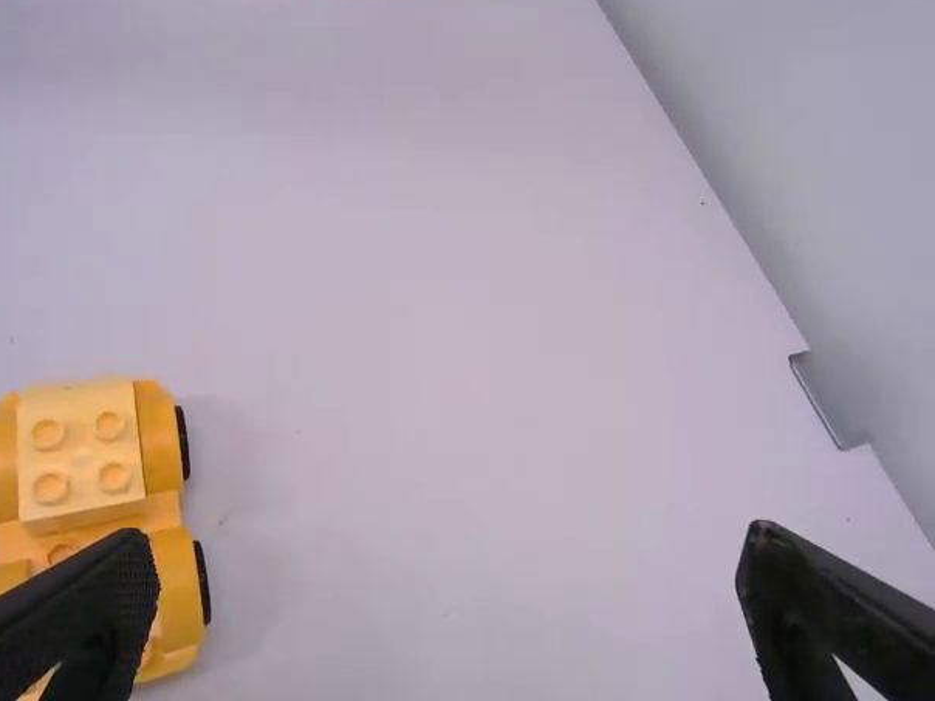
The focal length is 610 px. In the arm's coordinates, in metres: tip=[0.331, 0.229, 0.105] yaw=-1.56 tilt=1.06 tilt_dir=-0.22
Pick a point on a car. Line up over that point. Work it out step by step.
Car: at (84, 454)
Where the gripper would land: (290, 645)
Error right in the picture: about -0.073 m
Error up in the picture: about 0.045 m
Picture right, in the arm's axes = (cos(yaw), sin(yaw)) = (cos(-1.56), sin(-1.56)) = (0.011, -1.000)
Picture up, in the arm's axes = (-sin(yaw), cos(yaw)) = (1.000, 0.011)
Move = error right * picture right + error up * picture up = -0.073 * (0.011, -1.000) + 0.045 * (1.000, 0.011) = (0.044, 0.073) m
Goal = tip + move = (0.331, 0.229) + (0.044, 0.073) = (0.375, 0.302) m
Distance to move = sqrt(0.044^2 + 0.073^2) = 0.085 m
Lined up before the move (within 0.02 m)? 0.085 >= 0.02, so no
